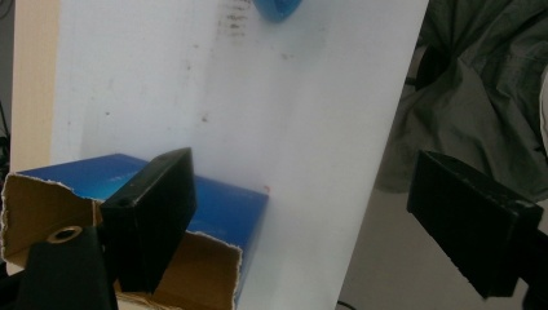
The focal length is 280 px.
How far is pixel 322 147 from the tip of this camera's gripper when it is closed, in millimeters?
283

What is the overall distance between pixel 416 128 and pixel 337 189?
0.192 meters

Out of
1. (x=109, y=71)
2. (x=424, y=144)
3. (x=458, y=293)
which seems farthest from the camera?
(x=458, y=293)

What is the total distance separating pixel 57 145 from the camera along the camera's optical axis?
445 millimetres

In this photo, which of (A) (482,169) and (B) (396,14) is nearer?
(B) (396,14)

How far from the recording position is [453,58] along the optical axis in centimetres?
46.5

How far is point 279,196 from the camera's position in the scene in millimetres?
410

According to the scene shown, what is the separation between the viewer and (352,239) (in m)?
0.405

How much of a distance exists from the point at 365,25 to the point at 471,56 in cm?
21.7

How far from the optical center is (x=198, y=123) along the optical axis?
0.408 m

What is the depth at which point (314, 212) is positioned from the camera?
0.406 meters

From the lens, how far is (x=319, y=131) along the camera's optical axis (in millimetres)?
387

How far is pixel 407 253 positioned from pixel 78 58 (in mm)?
1138

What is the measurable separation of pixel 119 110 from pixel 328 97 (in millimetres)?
310

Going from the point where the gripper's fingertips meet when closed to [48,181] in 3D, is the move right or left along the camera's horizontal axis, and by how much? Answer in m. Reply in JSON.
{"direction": "left", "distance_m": 0.238}

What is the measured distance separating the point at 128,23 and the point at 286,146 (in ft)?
0.935

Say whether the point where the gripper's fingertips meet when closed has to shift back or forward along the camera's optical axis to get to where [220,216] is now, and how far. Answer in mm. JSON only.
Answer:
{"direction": "forward", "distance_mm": 196}

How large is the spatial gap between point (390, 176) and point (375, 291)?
31.27 inches

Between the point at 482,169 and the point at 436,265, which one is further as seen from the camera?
the point at 436,265

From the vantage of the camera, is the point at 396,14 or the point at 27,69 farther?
the point at 27,69

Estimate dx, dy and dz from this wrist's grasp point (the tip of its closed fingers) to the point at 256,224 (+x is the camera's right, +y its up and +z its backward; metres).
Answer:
(-0.030, -0.071, -0.207)

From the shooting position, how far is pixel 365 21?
358mm

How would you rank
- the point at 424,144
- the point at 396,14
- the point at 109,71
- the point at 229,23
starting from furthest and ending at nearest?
1. the point at 424,144
2. the point at 109,71
3. the point at 229,23
4. the point at 396,14

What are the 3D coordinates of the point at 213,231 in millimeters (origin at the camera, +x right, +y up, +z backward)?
(-59, -75, -273)

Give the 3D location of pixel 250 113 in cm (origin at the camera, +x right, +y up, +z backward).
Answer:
(-3.4, 6.0, -39.6)

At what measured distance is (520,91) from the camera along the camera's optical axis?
0.412m

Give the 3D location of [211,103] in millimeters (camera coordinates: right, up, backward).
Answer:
(-90, 73, -401)
